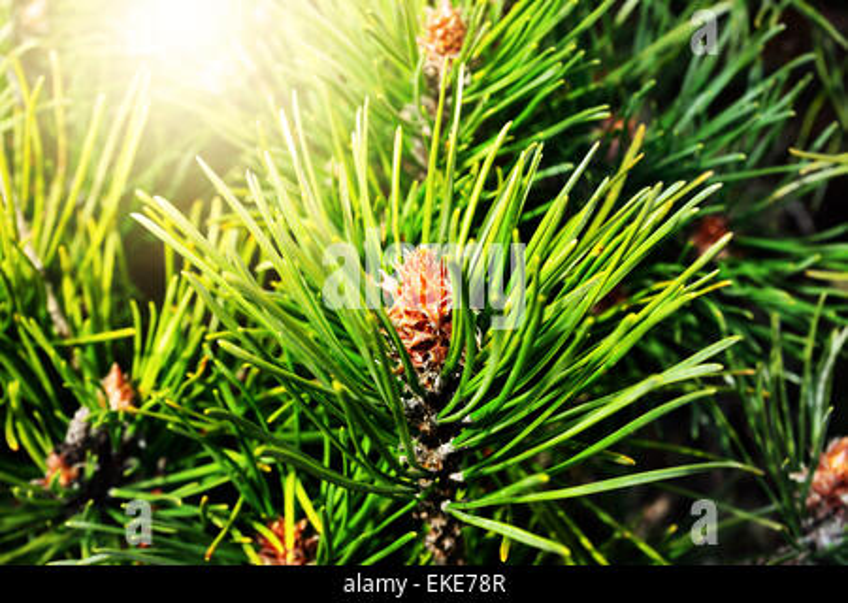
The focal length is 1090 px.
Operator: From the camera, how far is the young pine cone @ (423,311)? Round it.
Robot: About 15 centimeters.
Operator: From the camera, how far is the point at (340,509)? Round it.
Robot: About 17 centimeters.
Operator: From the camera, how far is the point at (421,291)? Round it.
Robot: About 15 centimeters.
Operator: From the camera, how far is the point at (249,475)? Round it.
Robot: About 18 centimeters.
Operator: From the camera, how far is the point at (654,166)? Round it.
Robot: About 20 centimeters.
